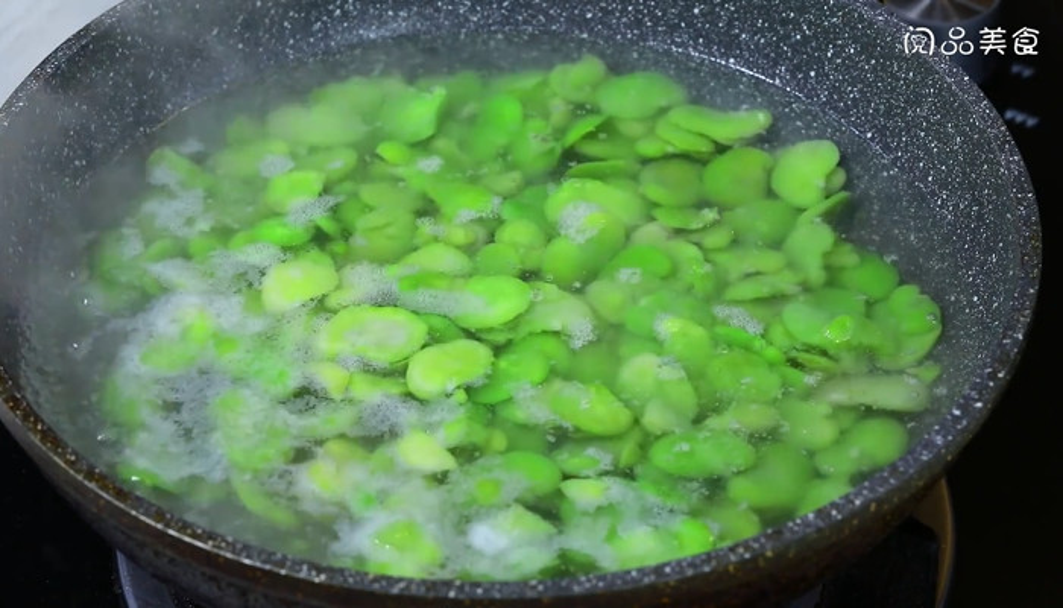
Question: How far is the green fava bean at (875,392) from me, looking through this camera? Report lengths in cm. Round it. Number only.
Answer: 44

Question: So how far away from us is point (290,125) in this picture? Report lengths in cm. Round it. Number only.
Answer: 52

Question: Check if point (295,516) is closer to camera than point (134,151). (yes/no)
Answer: yes

Question: Guess how far point (798,306) is from the lens. Report lengths in cm. Round it. Number only.
Answer: 46

Question: What's the length of the vector from point (134,151) to point (290,125)? Report lengths in cm. Round it. Number only.
Answer: 4

Question: Next, the distance between point (798,306) and the green fava bean at (875,392). Report lengths in cm. Round it. Number only.
Answer: 3

